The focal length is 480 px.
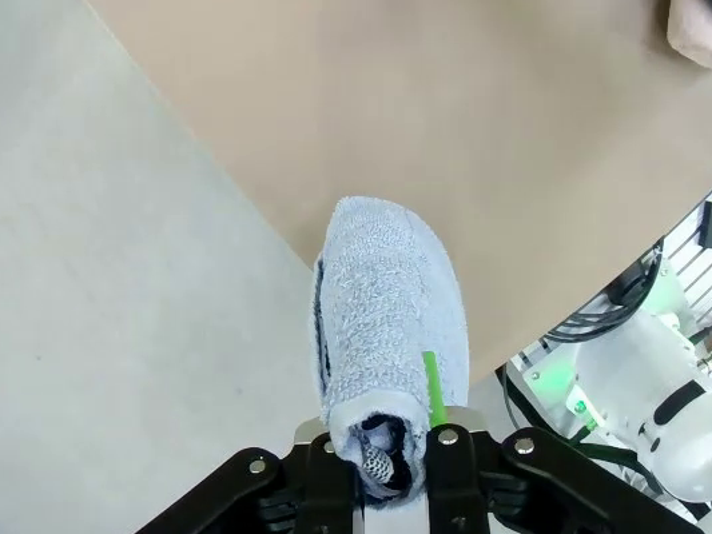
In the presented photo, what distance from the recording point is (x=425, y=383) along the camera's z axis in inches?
4.94

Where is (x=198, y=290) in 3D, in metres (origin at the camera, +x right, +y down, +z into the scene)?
(-0.445, 0.068, 1.323)

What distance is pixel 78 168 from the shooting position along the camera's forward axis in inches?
48.01

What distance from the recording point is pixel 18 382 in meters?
1.46

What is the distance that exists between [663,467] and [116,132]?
4.511ft

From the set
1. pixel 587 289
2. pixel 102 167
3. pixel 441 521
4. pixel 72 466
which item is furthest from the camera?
pixel 72 466

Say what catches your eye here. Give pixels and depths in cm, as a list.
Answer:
- lavender-blue cone [386, 339]: 13.5 cm

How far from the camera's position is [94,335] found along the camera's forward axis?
137.7 cm

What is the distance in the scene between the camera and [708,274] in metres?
0.53

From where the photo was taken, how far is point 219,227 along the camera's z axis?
126.8 centimetres

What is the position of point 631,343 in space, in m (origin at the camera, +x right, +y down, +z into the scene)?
(0.318, 0.090, 0.494)

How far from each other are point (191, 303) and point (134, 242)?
0.799ft

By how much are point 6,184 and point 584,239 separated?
1.57m

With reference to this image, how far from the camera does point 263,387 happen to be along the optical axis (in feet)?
4.63

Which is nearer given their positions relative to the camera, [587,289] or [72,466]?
[587,289]

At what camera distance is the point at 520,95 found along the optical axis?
0.35 m

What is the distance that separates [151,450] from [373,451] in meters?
1.67

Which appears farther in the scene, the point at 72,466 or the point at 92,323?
the point at 72,466
